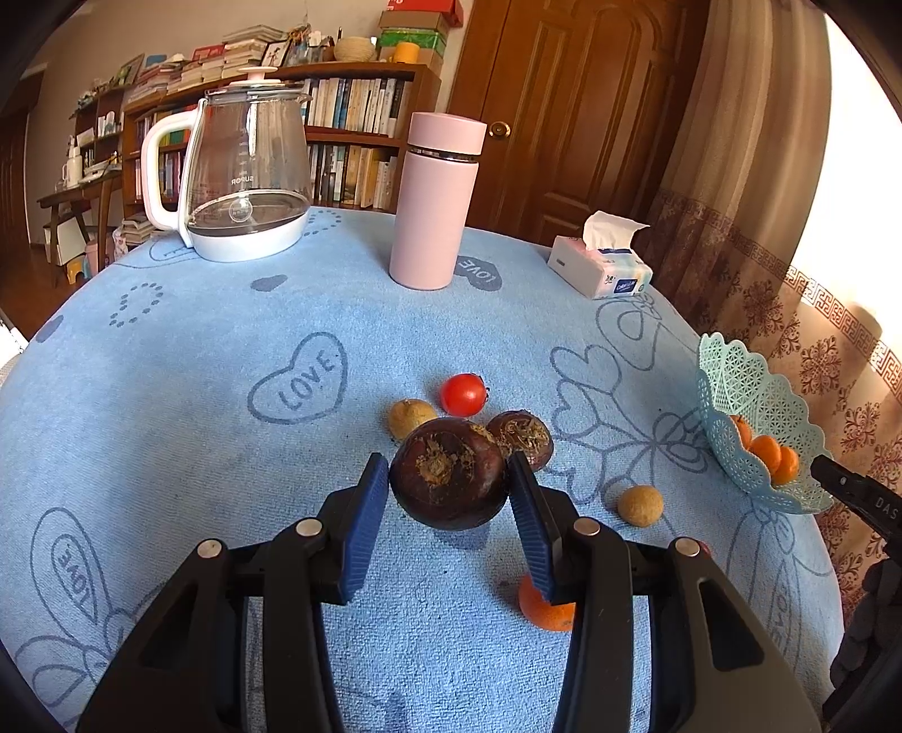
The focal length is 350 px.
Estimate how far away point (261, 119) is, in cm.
23.5
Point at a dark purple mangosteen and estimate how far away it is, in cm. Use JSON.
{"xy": [447, 473], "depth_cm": 11.2}
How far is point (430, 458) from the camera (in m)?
0.115
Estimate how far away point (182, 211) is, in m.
0.259
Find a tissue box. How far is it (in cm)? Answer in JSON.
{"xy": [600, 264], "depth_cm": 36.6}
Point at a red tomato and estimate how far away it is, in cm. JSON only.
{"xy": [463, 394], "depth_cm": 19.7}
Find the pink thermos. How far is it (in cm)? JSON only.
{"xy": [437, 201], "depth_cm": 26.4}
